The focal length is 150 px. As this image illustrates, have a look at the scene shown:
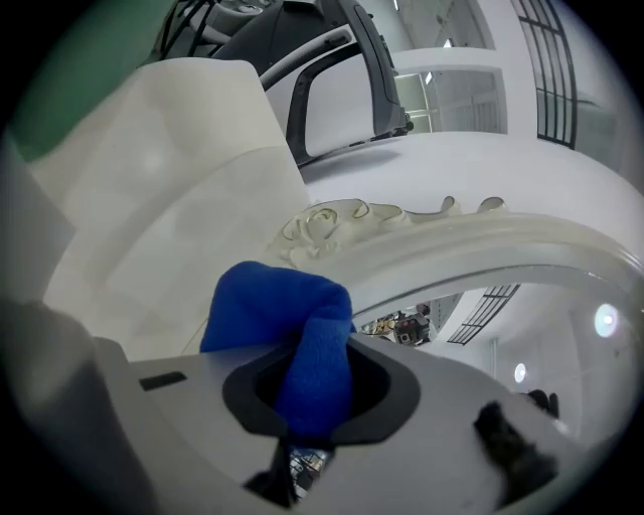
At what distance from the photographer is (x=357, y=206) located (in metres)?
0.217

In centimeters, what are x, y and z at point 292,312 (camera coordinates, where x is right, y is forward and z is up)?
(-2.0, 9.4, -3.5)

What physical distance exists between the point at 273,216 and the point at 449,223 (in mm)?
243

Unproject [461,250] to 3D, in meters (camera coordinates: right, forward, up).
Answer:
(0.109, 0.097, 0.005)

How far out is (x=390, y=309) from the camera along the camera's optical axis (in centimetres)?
12.7

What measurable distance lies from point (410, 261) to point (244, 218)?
0.689 ft

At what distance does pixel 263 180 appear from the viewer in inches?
8.81

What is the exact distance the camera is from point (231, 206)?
0.183m

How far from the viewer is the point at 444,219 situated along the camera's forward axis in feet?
0.412

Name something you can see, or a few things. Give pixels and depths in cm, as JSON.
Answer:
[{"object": "cloth", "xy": [324, 347], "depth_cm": 7.5}]

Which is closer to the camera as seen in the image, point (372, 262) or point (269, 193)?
point (372, 262)

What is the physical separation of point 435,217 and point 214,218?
259 mm

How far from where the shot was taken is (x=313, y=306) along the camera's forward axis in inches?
3.75

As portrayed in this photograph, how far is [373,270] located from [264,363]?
0.094m

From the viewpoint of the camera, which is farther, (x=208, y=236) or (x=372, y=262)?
(x=208, y=236)

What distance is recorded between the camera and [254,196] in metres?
0.212

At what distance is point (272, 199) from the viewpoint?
9.57 inches

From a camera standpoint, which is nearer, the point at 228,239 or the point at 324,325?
the point at 324,325
